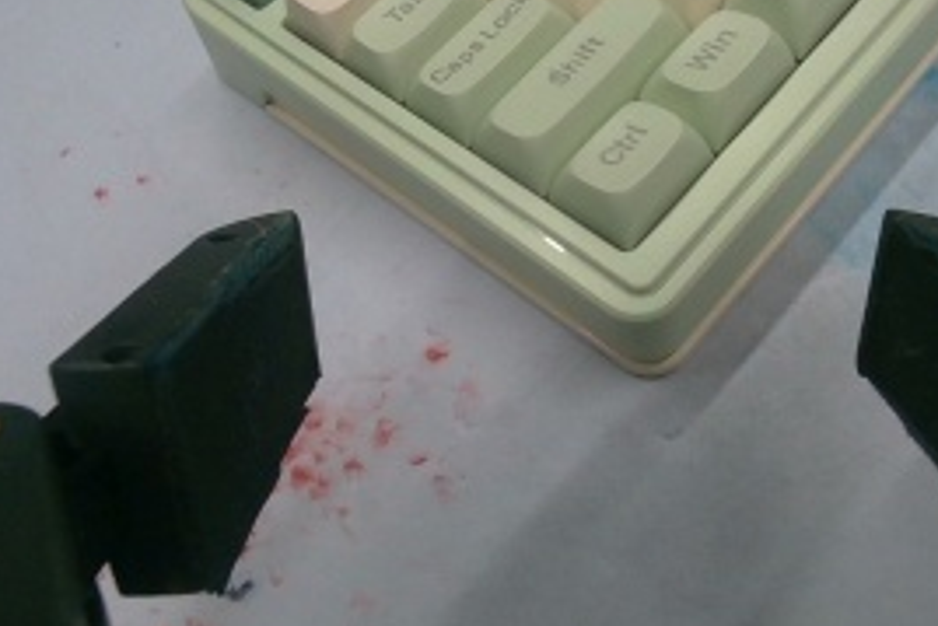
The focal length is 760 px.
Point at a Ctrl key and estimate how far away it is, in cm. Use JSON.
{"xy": [645, 159], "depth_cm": 12.0}
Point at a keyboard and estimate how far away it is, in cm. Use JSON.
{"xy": [603, 68], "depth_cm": 12.9}
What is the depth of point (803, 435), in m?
0.12
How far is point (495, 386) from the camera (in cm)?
14.1
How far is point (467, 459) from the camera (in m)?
0.14
